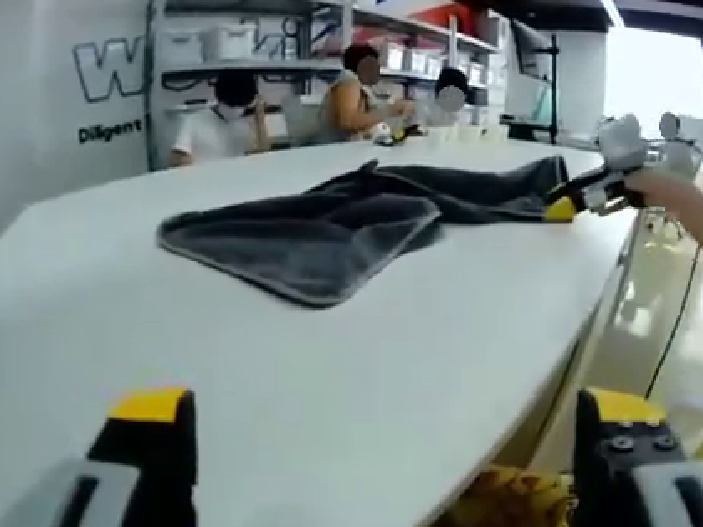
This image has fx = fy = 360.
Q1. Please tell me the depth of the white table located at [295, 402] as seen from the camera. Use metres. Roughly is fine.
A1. 0.22 metres

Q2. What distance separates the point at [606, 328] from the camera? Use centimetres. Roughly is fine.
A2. 152 centimetres

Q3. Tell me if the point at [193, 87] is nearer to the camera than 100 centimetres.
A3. No

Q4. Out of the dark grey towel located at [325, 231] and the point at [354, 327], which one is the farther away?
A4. The dark grey towel located at [325, 231]

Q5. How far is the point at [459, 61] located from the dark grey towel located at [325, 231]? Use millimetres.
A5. 4915 millimetres

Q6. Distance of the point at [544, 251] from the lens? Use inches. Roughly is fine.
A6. 17 inches

